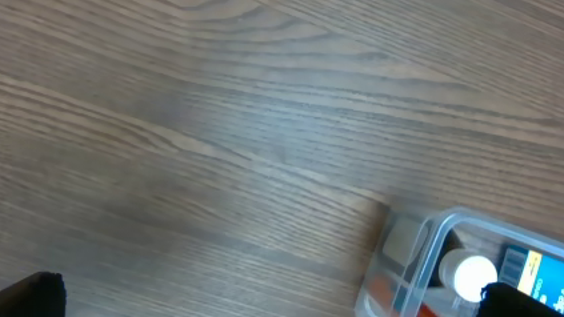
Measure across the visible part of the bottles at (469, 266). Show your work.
Physical size ~ 2.9 cm
Opposite edges: (453, 291), (479, 254)
Apparent size = sqrt((479 - 453)**2 + (291 - 254)**2) = 45 px
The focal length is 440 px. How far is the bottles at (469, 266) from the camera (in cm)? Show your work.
Distance = focal length * physical size / apparent size = 440 * 2.9 / 45 = 28.4 cm
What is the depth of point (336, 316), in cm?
37.8
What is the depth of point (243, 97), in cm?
36.0
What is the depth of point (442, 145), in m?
0.39
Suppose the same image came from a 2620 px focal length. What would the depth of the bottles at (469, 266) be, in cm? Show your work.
Distance = focal length * physical size / apparent size = 2620 * 2.9 / 45 = 168.8 cm
